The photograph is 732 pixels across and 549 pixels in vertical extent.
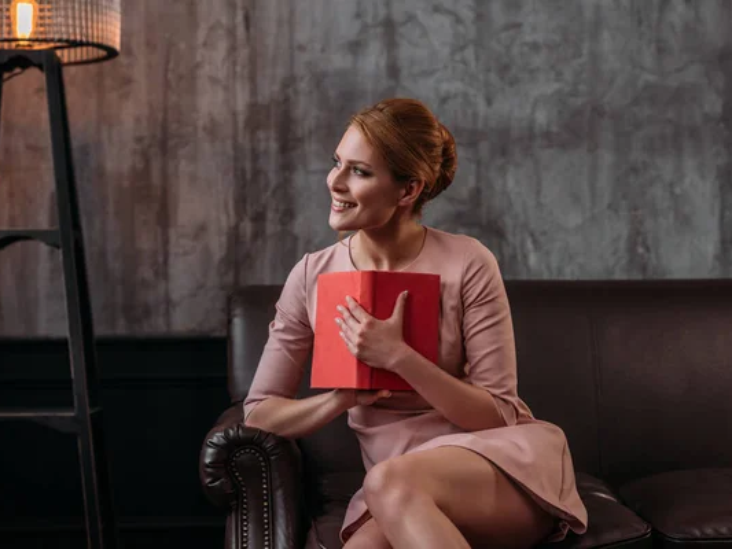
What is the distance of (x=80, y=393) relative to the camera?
102 inches

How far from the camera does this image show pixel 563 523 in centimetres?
189

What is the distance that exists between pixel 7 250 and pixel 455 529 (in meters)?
1.96

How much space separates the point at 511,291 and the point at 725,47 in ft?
3.68

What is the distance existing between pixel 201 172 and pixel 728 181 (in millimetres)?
1646

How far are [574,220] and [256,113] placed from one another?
3.42ft

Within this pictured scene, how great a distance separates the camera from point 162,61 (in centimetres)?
309

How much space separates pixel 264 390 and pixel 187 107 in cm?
130

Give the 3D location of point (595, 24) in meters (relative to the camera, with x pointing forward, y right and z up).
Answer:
(3.14, 0.71, 0.78)

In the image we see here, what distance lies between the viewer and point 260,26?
311 centimetres

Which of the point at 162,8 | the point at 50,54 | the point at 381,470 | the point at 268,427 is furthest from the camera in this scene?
the point at 162,8

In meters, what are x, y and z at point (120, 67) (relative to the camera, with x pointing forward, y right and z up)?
(3.09, -0.74, 0.63)

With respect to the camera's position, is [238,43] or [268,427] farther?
[238,43]

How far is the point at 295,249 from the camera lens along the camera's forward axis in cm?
313

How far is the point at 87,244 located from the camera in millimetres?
3101

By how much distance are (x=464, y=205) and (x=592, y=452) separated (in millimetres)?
897

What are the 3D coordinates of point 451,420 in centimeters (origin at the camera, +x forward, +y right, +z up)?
(194, 16, -28)

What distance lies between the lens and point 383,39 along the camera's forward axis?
312 centimetres

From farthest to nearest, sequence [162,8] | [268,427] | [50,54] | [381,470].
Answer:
[162,8], [50,54], [268,427], [381,470]

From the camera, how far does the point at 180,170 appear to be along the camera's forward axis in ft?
10.2

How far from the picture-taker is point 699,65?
3163mm

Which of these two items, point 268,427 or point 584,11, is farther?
point 584,11

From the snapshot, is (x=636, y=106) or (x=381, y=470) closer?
(x=381, y=470)
